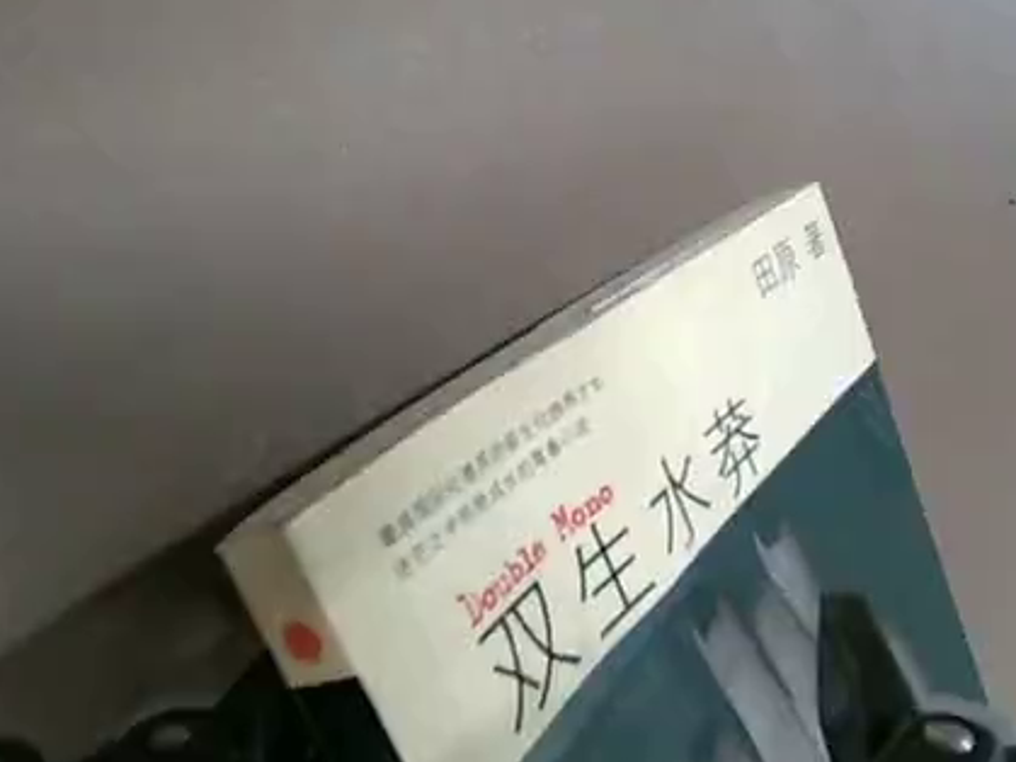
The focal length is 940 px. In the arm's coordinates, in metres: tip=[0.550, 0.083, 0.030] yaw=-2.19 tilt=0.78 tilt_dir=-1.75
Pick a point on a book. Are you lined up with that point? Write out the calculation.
Book: pixel (546, 603)
Spot straight below the gripper: (595, 617)
Gap right in the picture ≈ -0.012 m
Gap up in the picture ≈ 0.004 m
Picture right, in the arm's axes = (cos(yaw), sin(yaw)) = (cos(-2.19), sin(-2.19)) = (-0.580, -0.814)
Picture up, in the arm's axes = (-sin(yaw), cos(yaw)) = (0.814, -0.580)
Move = gap right × picture right + gap up × picture up = -0.012 × (-0.580, -0.814) + 0.004 × (0.814, -0.580) = (0.010, 0.007) m
Target = tip + move = (0.550, 0.083) + (0.010, 0.007) = (0.560, 0.090) m
Distance to move = √(0.010² + 0.007²) = 0.012 m
Lined up (within 0.02 m)? 0.012 < 0.02, so yes
